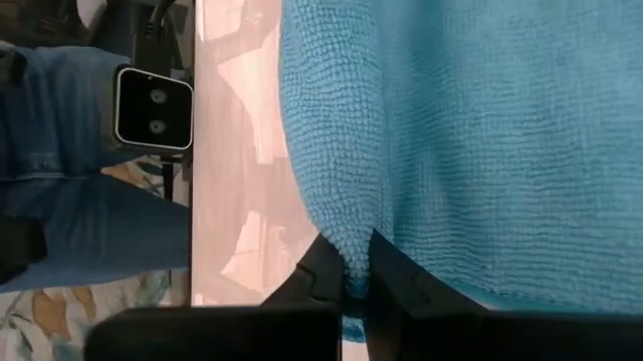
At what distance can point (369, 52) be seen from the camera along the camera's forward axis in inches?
3.95

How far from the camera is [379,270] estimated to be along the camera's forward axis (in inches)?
2.94

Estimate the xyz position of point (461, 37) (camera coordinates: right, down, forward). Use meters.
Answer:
(0.048, -0.050, 0.111)

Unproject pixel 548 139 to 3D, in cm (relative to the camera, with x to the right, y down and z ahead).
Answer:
(6.8, -1.3, 9.8)

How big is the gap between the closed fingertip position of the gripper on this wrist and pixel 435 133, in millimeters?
47

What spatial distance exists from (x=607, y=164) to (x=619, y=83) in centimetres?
2.2

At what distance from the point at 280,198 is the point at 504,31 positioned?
0.11m

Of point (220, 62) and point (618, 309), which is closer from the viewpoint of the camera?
point (618, 309)

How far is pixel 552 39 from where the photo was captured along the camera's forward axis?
97 millimetres

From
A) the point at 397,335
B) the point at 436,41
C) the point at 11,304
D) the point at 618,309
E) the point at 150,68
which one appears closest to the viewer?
the point at 397,335

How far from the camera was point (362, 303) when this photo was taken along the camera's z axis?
0.09 meters

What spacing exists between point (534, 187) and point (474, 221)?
2.0 centimetres

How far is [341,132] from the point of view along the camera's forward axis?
0.316 feet

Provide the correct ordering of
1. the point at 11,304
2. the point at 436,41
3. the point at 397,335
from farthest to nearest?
the point at 11,304 > the point at 436,41 > the point at 397,335

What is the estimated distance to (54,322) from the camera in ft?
4.19

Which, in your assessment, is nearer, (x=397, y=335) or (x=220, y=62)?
(x=397, y=335)

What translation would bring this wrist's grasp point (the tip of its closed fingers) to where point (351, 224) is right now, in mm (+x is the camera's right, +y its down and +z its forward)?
(-2, -7, -16)

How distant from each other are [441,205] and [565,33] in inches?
2.48

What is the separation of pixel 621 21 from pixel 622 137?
31 mm

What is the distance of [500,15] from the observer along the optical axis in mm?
105

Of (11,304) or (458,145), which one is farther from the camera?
(11,304)

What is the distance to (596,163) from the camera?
0.09 m

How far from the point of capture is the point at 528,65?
101 millimetres

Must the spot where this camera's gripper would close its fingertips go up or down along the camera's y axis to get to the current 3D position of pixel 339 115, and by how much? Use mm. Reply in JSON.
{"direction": "up", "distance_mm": 38}

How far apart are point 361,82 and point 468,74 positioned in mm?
40

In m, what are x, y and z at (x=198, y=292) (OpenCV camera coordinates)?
(-0.076, 0.067, 0.199)

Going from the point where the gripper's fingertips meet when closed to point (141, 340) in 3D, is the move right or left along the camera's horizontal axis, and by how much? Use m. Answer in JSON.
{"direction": "left", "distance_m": 0.031}
